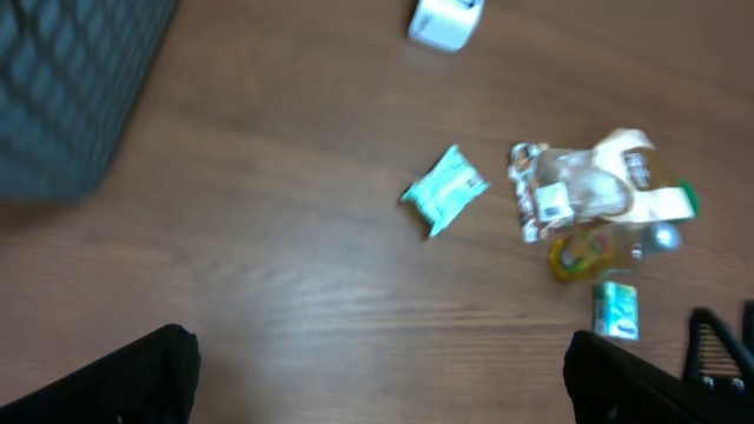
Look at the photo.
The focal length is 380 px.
Straight-line distance, the bottle located at (x=603, y=249) to the teal packet located at (x=449, y=187)?

202mm.

What's the grasp width for the bottle?

56mm.

If you measured the bottle with a tape, what would you get along its longest side?

166mm.

